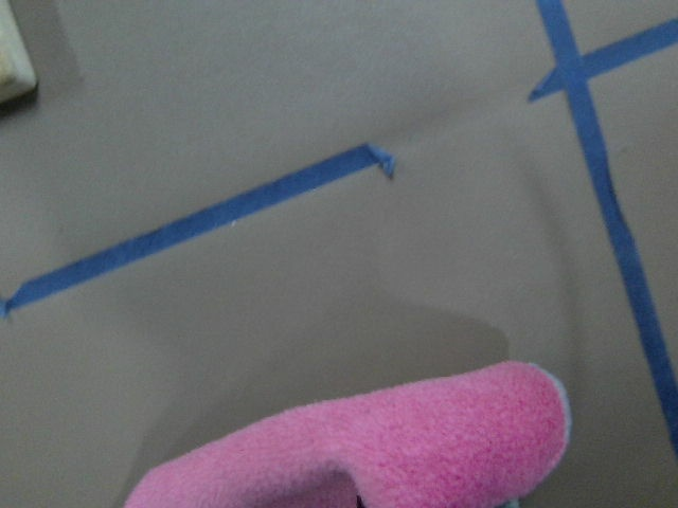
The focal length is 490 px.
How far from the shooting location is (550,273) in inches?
8.50

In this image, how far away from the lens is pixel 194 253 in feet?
0.727

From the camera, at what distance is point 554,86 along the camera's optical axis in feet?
0.679

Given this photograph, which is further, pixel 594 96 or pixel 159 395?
pixel 159 395

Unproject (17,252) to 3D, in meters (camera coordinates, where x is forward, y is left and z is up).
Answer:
(0.225, 0.149, 0.000)

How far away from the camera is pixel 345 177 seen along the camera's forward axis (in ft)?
0.705

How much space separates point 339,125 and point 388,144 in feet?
0.074

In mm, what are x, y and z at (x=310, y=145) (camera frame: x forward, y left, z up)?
(214, 13, 47)

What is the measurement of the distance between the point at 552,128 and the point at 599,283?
71mm

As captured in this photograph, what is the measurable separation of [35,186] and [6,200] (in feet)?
0.050

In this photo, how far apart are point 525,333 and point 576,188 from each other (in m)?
0.067

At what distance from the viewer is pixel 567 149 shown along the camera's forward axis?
21.0 centimetres

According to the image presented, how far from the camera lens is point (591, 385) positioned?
8.70 inches

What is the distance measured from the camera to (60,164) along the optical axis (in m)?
0.220

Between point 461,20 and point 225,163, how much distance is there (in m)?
0.118

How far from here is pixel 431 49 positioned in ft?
0.680

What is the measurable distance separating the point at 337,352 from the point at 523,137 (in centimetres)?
12.5

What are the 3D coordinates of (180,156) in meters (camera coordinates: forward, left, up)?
(0.217, 0.071, 0.043)

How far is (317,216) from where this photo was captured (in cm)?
21.7

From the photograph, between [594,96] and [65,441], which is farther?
[65,441]
